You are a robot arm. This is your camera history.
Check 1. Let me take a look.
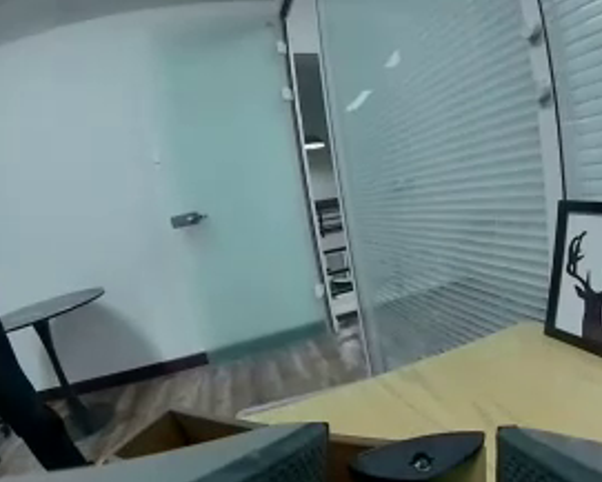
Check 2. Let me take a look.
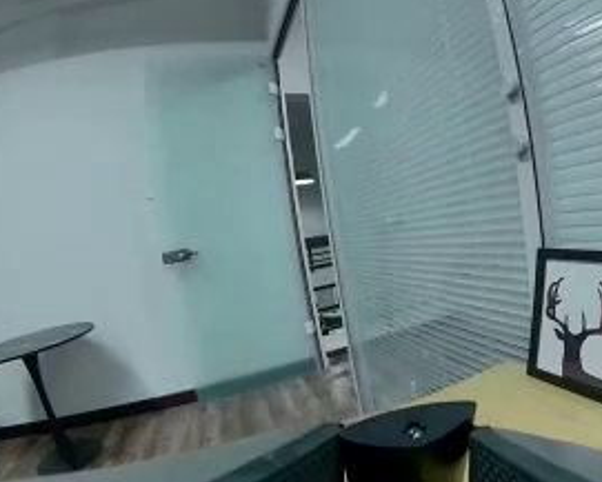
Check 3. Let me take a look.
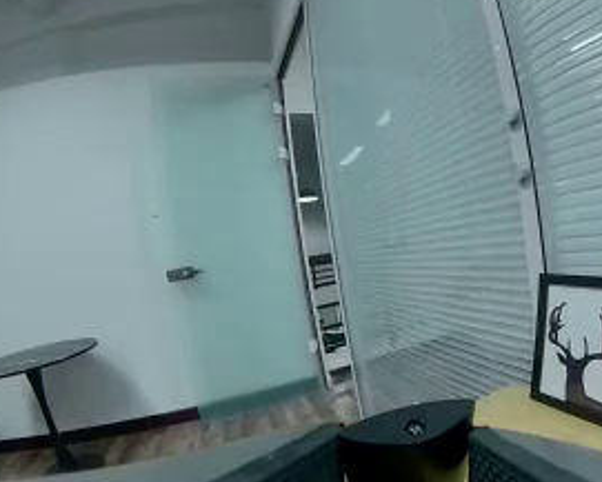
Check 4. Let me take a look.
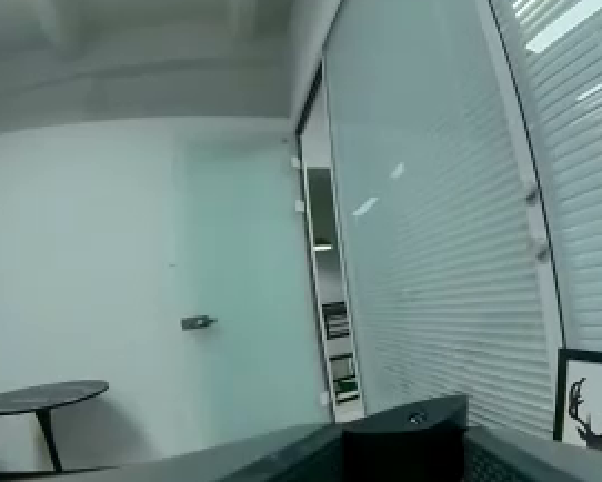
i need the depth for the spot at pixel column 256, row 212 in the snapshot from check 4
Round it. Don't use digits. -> Eight feet.
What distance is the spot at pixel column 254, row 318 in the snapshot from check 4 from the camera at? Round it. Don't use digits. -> Eight feet.
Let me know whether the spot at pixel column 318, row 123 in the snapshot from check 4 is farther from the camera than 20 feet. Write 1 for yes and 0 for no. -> 0
